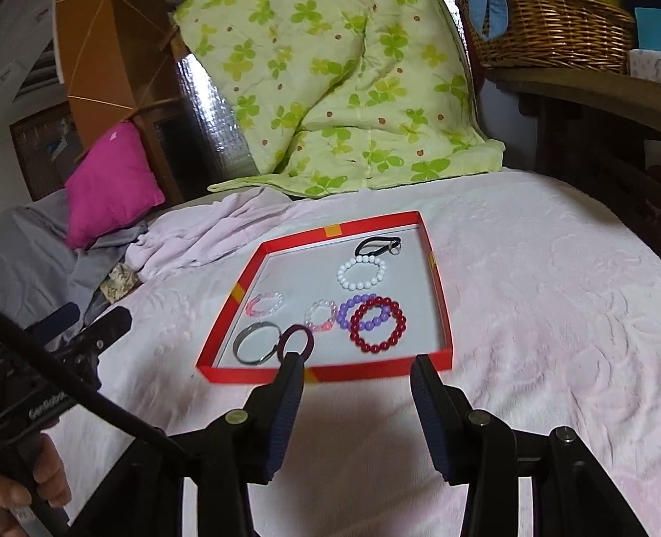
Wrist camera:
The camera is separated from the point at (589, 361) by 19.1 centimetres.
Measured from the camera, the point at (157, 117) is 85.6 centimetres away.
The camera's distance to the point at (112, 175) is greater than its distance to the point at (203, 270) by 14.4 centimetres.
